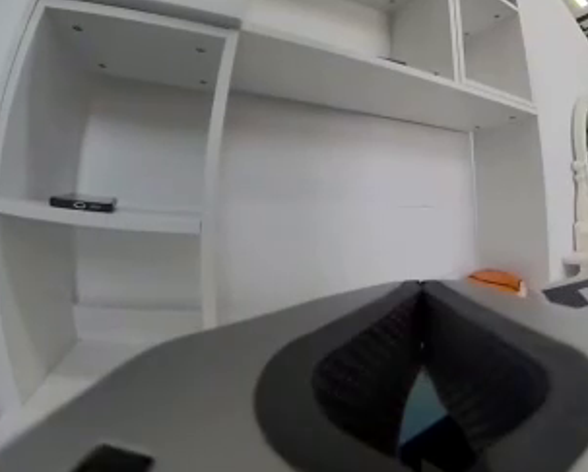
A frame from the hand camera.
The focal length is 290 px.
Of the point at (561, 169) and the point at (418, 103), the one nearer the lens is the point at (418, 103).
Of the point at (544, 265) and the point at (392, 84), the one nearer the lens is the point at (392, 84).
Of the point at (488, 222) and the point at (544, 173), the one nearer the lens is the point at (544, 173).
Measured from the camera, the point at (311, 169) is 60.0 centimeters away.
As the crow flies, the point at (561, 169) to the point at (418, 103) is 96.5 centimeters.
